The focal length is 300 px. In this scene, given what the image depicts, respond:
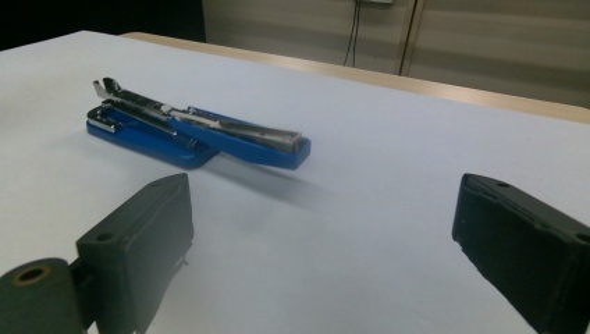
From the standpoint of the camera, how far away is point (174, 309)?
0.148 m

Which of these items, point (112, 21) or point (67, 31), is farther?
point (112, 21)

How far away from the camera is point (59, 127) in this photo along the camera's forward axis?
28.3 cm

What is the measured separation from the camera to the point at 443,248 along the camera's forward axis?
17.7 cm

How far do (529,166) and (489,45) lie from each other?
122.7 cm

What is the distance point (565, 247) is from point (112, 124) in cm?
29.2

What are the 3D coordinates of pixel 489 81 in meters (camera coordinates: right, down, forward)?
(0.817, -0.357, 1.261)

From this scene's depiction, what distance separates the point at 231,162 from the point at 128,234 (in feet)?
0.594

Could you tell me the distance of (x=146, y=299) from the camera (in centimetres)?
6.6

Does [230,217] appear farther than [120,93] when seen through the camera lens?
No

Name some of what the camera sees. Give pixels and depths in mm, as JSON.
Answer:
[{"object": "stapler", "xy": [202, 132], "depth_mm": 222}]

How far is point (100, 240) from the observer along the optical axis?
0.061m

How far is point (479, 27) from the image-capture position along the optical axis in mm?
1181

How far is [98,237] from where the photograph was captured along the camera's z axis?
61 mm

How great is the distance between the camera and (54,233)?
18.4 centimetres

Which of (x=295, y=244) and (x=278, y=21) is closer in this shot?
(x=295, y=244)

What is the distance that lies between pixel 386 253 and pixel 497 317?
5.8 cm

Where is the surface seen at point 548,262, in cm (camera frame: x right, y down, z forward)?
(5.4, 2.0, 6.4)
